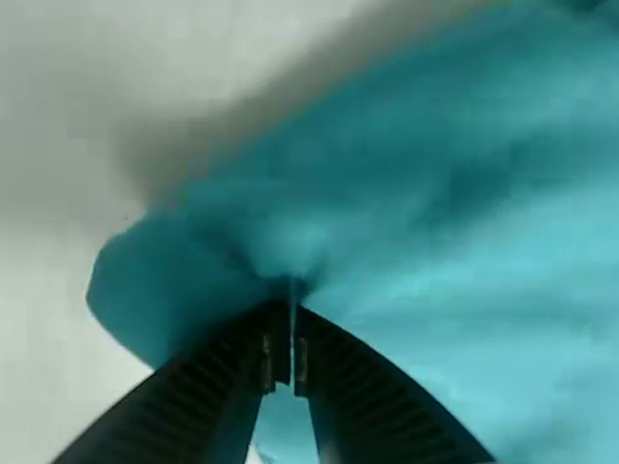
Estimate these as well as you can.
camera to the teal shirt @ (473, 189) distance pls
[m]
0.123 meters
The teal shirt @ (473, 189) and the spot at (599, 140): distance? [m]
0.027 meters
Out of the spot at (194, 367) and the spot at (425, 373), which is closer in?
The spot at (194, 367)
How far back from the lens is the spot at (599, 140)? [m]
0.117 meters
